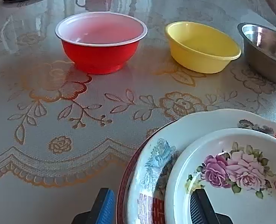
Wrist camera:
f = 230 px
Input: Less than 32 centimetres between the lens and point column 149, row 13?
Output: No.
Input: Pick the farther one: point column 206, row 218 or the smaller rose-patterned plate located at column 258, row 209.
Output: Between the smaller rose-patterned plate located at column 258, row 209 and point column 206, row 218, the one that lies farther from the camera is the smaller rose-patterned plate located at column 258, row 209.
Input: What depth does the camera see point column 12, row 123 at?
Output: The picture puts point column 12, row 123 at a depth of 21.5 centimetres.
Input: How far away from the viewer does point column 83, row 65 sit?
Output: Point column 83, row 65 has a depth from the camera of 27.2 centimetres.
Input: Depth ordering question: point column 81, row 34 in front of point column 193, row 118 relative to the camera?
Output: No.
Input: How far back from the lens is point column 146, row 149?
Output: The depth of point column 146, row 149 is 16.0 centimetres.
